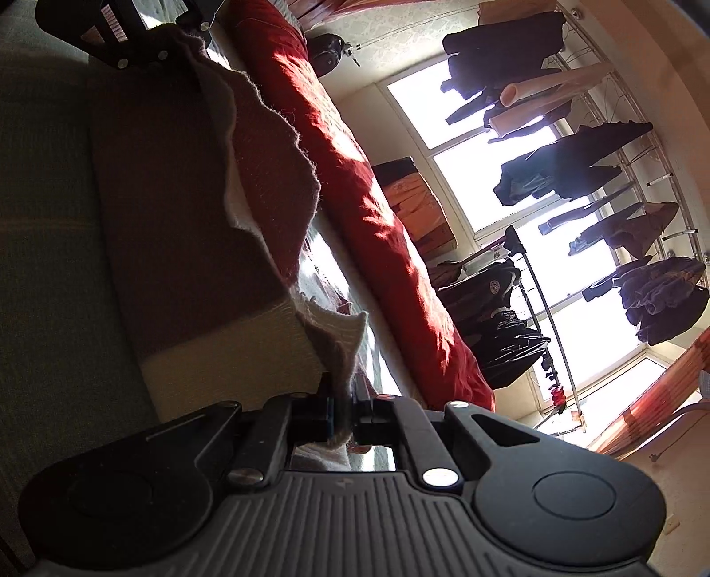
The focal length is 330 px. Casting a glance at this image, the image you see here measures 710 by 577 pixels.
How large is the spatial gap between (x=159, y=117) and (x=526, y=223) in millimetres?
2731

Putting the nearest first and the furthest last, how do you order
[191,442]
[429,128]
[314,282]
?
[191,442] → [314,282] → [429,128]

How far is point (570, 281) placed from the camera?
2263mm

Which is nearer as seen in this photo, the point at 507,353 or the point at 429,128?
the point at 507,353

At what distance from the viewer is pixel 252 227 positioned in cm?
13.8

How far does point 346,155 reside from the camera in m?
0.86

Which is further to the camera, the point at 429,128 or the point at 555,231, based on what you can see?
the point at 429,128

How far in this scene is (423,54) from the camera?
2.19 m

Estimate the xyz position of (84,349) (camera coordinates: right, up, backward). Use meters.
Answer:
(-0.134, -0.023, -0.132)

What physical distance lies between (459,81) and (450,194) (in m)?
0.93

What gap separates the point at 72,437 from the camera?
0.11 metres

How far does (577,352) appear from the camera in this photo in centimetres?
233.4

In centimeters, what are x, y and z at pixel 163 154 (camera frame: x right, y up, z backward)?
(-9.9, 8.3, -14.9)

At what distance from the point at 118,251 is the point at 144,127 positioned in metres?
0.08

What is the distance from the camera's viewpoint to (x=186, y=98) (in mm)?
160

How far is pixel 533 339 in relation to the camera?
1769 millimetres

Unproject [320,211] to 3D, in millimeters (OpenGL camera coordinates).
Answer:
(-55, 226, -772)

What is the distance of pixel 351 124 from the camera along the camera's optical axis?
2499 millimetres

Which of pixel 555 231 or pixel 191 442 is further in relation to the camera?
pixel 555 231

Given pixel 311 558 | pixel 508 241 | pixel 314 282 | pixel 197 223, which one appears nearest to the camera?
pixel 311 558

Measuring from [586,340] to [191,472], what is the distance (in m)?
3.11

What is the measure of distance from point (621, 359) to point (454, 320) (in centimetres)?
211.9

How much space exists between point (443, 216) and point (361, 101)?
1427 millimetres
